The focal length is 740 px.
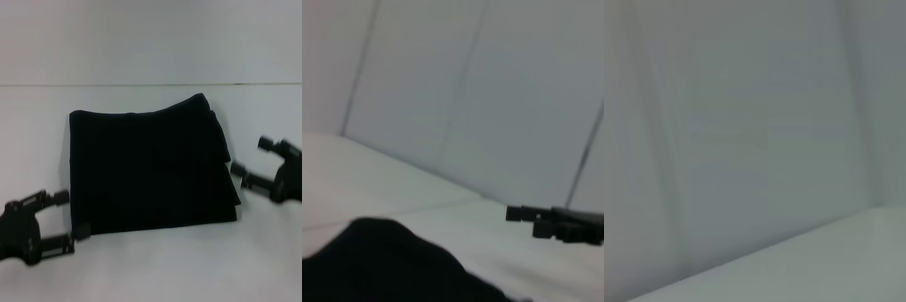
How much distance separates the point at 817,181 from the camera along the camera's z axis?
1.138 meters

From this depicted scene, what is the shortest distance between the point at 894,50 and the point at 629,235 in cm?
52.4

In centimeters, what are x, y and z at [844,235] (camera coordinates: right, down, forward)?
(13.2, 12.5, 108.7)

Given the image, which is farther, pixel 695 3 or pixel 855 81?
pixel 855 81

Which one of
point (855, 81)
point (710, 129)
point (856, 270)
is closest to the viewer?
point (856, 270)

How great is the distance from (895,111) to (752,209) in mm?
314

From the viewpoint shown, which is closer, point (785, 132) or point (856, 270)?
point (856, 270)

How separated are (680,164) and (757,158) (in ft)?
0.430

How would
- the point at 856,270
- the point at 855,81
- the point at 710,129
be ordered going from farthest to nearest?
the point at 855,81 > the point at 710,129 > the point at 856,270

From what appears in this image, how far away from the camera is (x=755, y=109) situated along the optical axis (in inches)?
41.91

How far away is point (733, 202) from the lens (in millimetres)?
1039

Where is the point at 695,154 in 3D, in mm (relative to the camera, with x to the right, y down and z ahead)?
(-81, 5, 1001)

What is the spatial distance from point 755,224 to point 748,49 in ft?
0.821

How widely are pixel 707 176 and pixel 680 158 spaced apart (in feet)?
0.163

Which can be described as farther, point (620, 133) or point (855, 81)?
point (855, 81)

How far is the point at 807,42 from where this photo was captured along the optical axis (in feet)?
3.702

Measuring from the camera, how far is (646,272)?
951 millimetres

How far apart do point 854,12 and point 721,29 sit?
0.914 feet

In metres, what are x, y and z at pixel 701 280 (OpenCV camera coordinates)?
(-0.070, 0.168, 0.953)

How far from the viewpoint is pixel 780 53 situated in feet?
3.594

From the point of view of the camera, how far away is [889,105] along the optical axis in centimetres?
121.2

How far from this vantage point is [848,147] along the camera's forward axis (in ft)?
3.878

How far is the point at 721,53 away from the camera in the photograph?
103.1 cm
